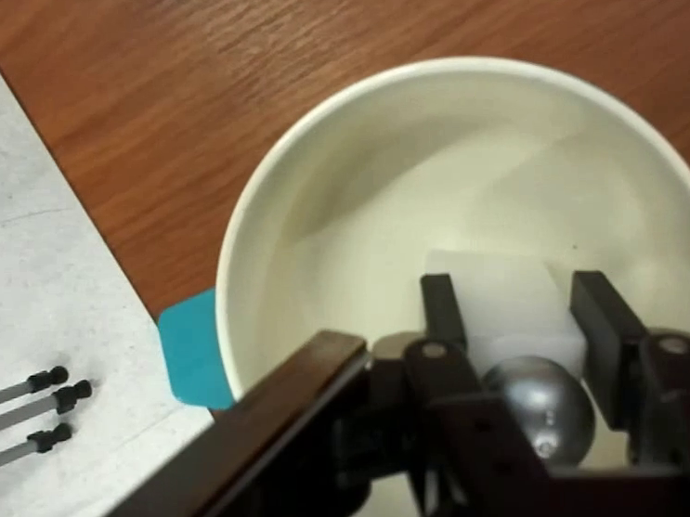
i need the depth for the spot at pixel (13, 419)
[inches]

Approximately 39.8 inches

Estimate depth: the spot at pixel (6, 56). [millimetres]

Approximately 243 millimetres

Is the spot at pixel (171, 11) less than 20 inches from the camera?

Yes

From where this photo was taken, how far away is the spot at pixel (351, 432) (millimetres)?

Approximately 116 millimetres

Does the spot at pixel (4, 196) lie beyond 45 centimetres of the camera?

Yes

